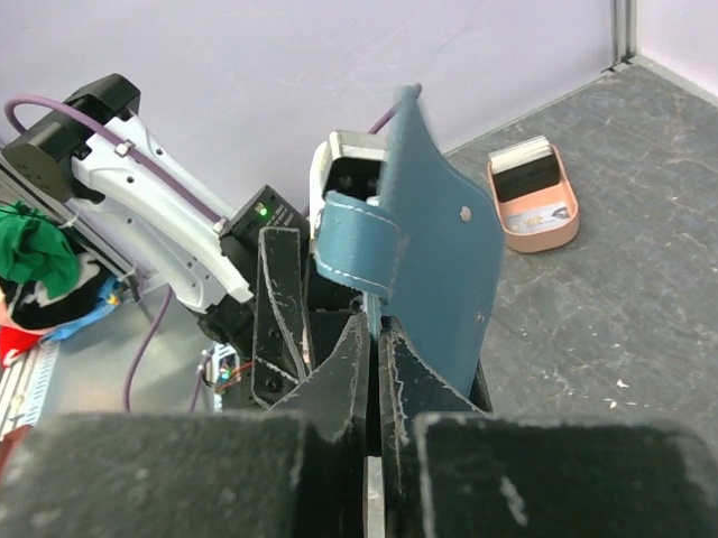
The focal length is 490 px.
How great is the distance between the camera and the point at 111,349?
0.870m

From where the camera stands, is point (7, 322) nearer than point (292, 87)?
No

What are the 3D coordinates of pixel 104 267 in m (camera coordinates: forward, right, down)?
(0.920, -0.471, -0.003)

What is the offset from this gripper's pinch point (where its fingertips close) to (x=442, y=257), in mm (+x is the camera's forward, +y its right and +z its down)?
(6, 22, -21)

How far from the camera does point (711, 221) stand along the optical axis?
0.565 m

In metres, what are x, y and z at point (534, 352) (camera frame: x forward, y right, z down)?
(0.552, 0.204, 0.097)

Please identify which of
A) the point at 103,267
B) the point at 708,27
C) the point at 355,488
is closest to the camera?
the point at 355,488

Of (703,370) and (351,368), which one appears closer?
(351,368)

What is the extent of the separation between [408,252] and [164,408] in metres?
0.691

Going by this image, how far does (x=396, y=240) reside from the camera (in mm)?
132

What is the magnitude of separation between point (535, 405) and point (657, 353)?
0.456ft

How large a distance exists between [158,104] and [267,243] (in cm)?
62.0

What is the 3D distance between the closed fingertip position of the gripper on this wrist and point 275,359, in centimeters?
14.3

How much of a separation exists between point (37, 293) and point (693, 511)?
109.1 centimetres

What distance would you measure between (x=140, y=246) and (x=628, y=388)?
1.747 feet

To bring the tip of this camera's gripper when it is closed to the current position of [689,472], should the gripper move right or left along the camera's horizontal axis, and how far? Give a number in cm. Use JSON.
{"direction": "right", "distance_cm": 1.6}

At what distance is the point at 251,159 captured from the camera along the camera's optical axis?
872 millimetres

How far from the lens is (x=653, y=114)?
0.717 meters

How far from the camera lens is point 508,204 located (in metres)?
0.705

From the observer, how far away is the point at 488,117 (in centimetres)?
91.2

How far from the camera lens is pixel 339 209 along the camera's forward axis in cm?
12.8

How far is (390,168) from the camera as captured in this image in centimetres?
13.6

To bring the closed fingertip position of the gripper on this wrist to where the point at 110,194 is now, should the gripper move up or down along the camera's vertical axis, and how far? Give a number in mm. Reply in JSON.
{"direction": "up", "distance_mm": 78}

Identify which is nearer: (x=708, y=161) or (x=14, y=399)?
(x=708, y=161)

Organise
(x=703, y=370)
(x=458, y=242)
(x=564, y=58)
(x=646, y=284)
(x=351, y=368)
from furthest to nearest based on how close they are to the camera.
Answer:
(x=564, y=58)
(x=646, y=284)
(x=703, y=370)
(x=458, y=242)
(x=351, y=368)

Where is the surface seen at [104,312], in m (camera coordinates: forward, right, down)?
(0.946, -0.485, 0.083)

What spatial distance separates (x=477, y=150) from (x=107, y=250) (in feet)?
2.240
